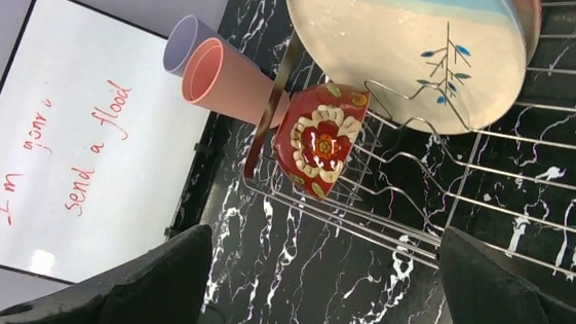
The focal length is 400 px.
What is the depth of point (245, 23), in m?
0.711
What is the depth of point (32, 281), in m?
0.669
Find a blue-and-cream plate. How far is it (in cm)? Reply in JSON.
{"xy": [401, 10], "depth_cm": 29.2}
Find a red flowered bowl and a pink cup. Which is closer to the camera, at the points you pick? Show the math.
Red flowered bowl: at (322, 122), depth ≈ 33.9 cm
Pink cup: at (224, 82), depth ≈ 47.6 cm
Compare the depths: 33.9 < 47.6
Closer: red flowered bowl
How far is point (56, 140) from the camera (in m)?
0.605
